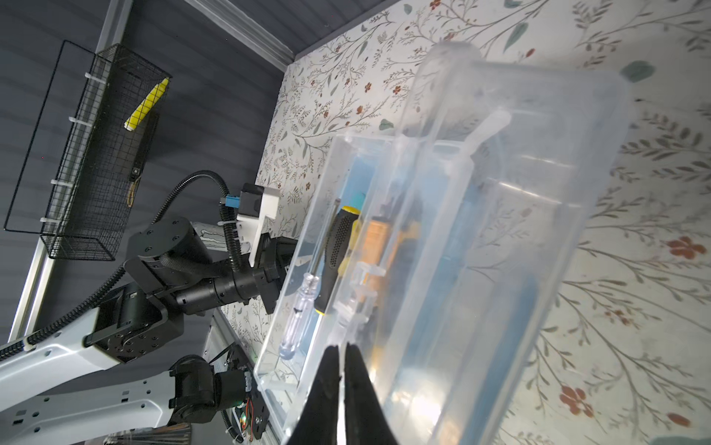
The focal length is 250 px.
* **the spot at [301, 190] depth estimate:** 542 millimeters.
* **the spot at [262, 22] depth beyond the spot at [117, 176]:** 106 millimeters.
* **Euclidean the spot at [117, 176]–the spot at [262, 22]:** 513 millimeters.
* **the spot at [593, 398] distance to camera:** 183 millimeters.
* **camera proximity the spot at [209, 113] vs the spot at [329, 110]:** The spot at [329, 110].
